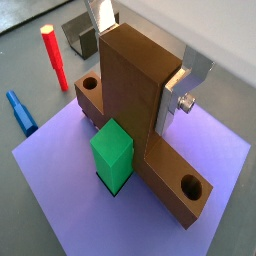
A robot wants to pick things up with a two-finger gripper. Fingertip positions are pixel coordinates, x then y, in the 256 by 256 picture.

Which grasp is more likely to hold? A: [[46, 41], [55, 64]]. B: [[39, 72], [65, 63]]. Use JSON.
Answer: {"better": "A", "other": "misses"}

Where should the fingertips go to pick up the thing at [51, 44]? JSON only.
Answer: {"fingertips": [[41, 55], [65, 47]]}

